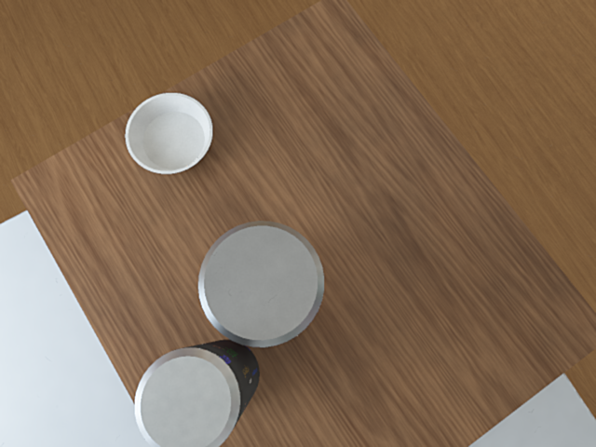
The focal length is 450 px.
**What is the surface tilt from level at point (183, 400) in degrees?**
0

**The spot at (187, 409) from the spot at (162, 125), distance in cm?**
25.6

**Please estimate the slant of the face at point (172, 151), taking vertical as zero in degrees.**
90

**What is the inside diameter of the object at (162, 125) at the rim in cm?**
6.8

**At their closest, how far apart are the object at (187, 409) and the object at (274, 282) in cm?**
0.8

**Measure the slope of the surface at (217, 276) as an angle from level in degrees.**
0

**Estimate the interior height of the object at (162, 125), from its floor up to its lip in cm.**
1.6

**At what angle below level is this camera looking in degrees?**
77

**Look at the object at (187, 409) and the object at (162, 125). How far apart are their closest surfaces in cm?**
13.9

